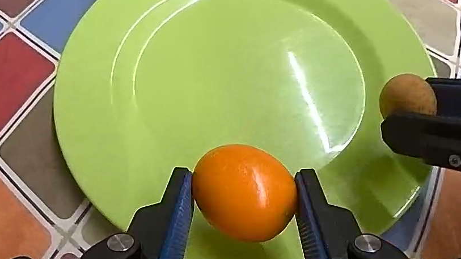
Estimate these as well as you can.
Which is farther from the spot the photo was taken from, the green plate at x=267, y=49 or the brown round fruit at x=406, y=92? Probably the green plate.
